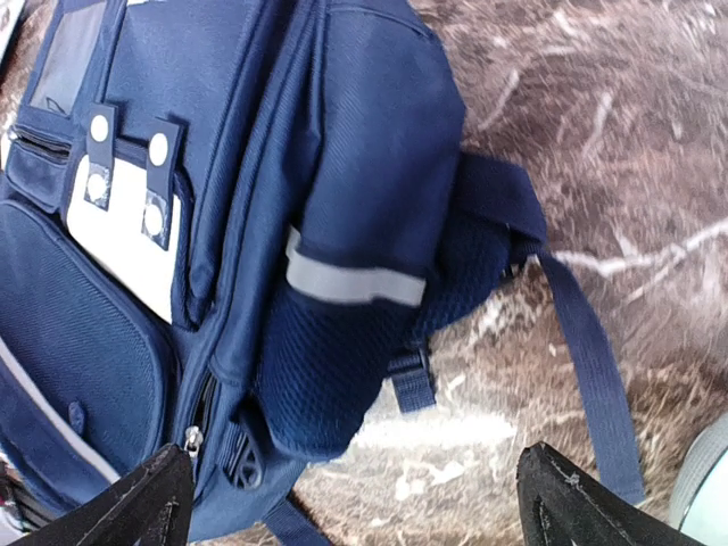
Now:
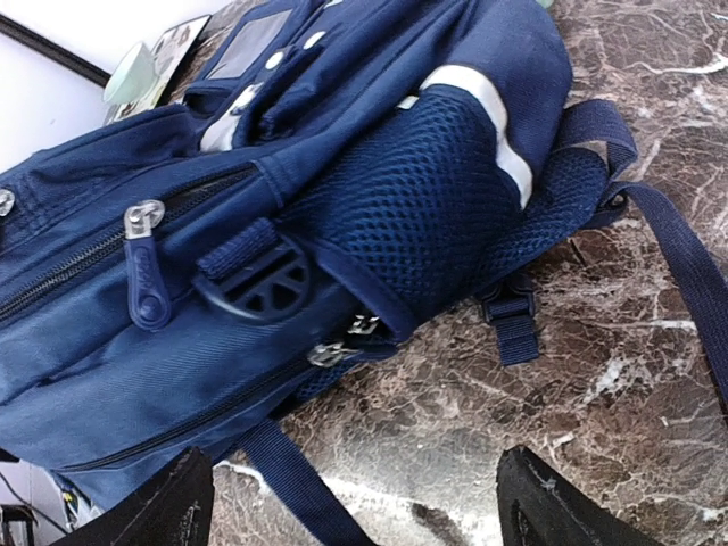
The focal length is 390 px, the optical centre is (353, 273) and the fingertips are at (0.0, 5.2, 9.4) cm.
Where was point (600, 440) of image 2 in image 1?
[492, 376]
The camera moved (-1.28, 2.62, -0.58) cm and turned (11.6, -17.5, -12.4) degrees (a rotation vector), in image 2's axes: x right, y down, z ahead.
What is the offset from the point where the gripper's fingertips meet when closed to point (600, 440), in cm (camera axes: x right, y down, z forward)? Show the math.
In image 1: (492, 376)
Lens distortion: too large to triangulate
Depth by eye ≈ 14.9 cm
Right of the camera ≈ 11.8 cm
Down from the camera ≈ 8.0 cm
Offset = (right, down, depth) − fingertips = (11.8, 8.0, 14.9) − (0.0, 5.2, 9.4) = (11.8, 2.8, 5.5) cm
Between the fingers? no
